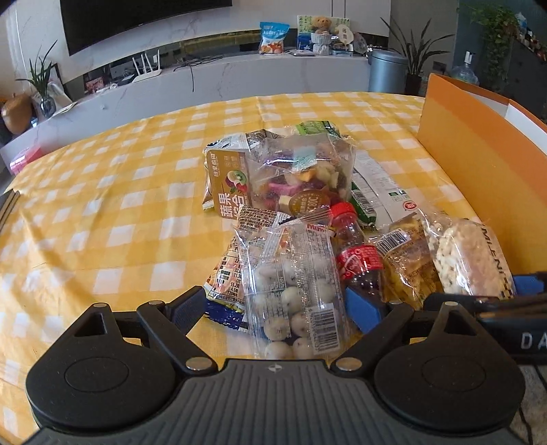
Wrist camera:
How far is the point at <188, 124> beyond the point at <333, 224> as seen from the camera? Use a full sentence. Along the optical axis, the point at <188, 124> is offset behind the point at <333, 224> by 20.6 centimeters.
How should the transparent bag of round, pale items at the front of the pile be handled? It should be gripped gently so that the thin plastic does not tear and the contents are not crushed.
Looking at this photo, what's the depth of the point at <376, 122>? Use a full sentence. Seen from the camera, the point at <376, 122> lies at a depth of 37.1 centimeters.
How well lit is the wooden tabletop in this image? It is brightly and clearly lit.
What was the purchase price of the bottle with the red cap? The price of the bottle cannot be determined from the photo.
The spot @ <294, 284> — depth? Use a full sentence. The spot @ <294, 284> lies at roughly 14.5 centimeters from the camera.
